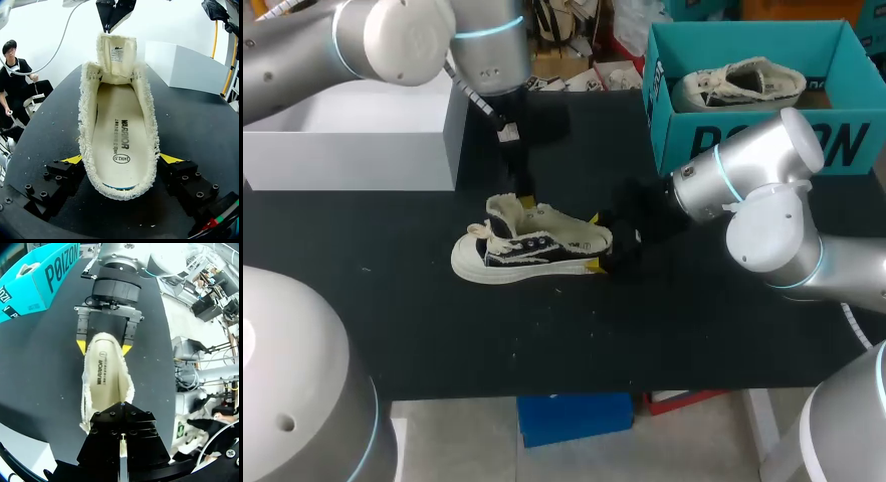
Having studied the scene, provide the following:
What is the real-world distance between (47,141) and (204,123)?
314 mm

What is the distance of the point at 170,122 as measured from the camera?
18.2 centimetres

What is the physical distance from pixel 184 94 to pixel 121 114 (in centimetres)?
23.9

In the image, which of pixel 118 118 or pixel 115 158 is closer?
pixel 115 158

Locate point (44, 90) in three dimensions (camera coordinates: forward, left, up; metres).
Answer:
(1.059, 0.962, 0.367)

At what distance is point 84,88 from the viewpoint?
0.325 ft

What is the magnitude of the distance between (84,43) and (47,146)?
53.72 inches

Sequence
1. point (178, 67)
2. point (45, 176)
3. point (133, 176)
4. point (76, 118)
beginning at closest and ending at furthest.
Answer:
1. point (45, 176)
2. point (133, 176)
3. point (76, 118)
4. point (178, 67)

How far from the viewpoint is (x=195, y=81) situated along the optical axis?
0.28 meters

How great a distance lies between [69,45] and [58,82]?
593 millimetres

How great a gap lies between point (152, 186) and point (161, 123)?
0.374 feet

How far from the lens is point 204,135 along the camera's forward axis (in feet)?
0.50

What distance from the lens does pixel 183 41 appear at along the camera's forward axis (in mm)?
806

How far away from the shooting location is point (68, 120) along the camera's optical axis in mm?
188

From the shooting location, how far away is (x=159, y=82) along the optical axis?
32.3 cm

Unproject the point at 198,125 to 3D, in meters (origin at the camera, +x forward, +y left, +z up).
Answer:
(0.173, -0.163, -0.014)

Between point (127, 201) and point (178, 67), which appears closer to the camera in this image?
point (127, 201)

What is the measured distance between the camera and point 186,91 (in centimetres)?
28.4

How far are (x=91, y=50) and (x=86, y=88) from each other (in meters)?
1.34

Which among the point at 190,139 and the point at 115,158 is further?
the point at 190,139

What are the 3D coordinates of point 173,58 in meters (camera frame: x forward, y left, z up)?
(0.247, -0.159, 0.181)

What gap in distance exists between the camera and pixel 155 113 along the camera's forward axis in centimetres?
20.1

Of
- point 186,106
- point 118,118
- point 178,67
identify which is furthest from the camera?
point 178,67
